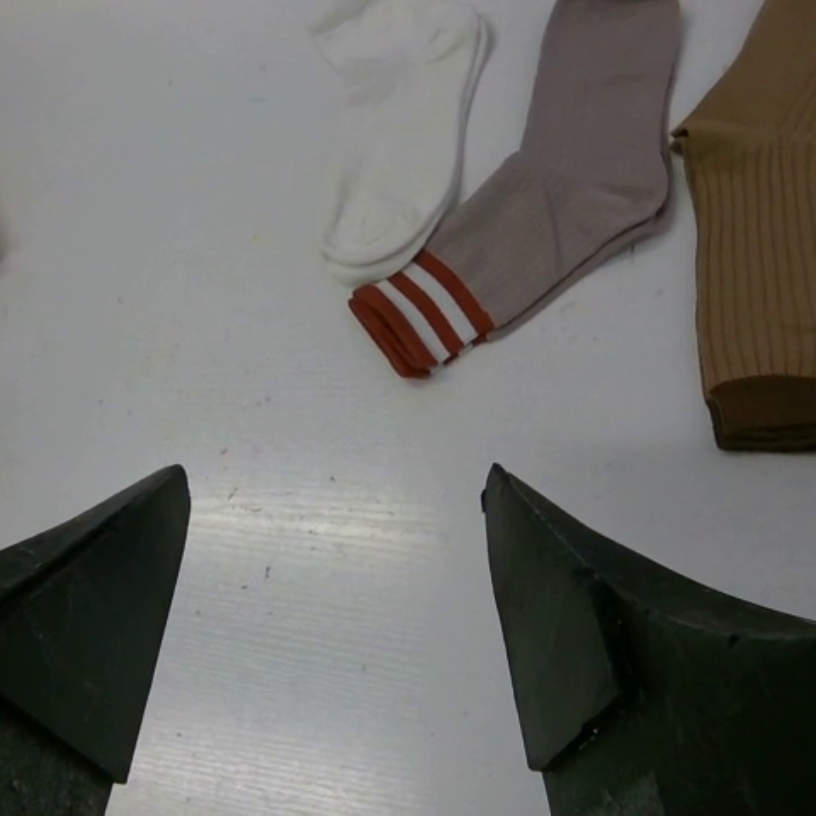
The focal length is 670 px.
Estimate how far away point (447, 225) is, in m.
0.40
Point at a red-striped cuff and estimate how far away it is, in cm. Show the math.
Pixel: (420, 315)
Edges: (377, 346), (461, 284)
Apparent size = √((461 − 377)² + (346 − 284)²) = 104 px
Real size ≈ 6.0 cm
Distance from the camera = focal length × real size ÷ apparent size = 670 × 6.0 ÷ 104 = 38.7 cm
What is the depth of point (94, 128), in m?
0.54
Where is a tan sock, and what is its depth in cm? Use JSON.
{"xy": [769, 145], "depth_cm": 35.4}
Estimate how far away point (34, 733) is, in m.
0.08
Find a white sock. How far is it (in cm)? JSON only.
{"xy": [405, 58], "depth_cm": 46.2}
